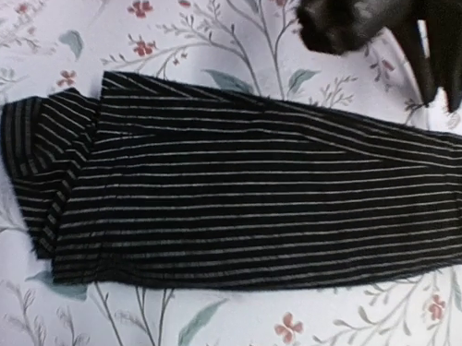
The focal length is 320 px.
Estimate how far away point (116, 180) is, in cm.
14.2
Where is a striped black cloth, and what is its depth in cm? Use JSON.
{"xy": [160, 184], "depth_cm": 14.4}
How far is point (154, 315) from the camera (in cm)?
14.6
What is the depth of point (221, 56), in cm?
17.3
